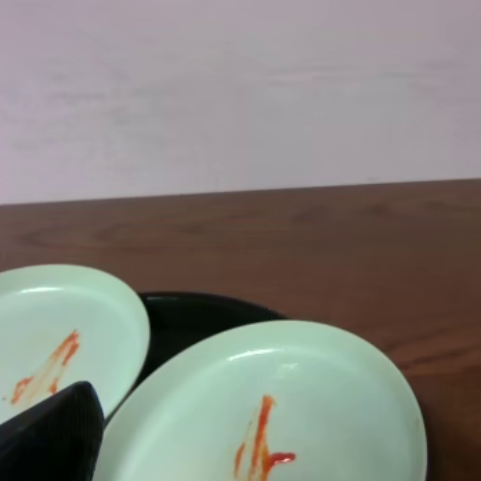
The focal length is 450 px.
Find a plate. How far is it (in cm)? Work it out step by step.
Pixel: (274, 415)
Endpoints: (120, 409), (419, 409)
Size in the image = 419 − 120 = 299 px
Real size ≈ 18.1 cm
Distance = focal length × real size / size in the image = 450 × 18.1 / 299 = 27.2 cm
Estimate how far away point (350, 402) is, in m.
0.283
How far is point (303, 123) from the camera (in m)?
0.581
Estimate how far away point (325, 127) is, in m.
0.585
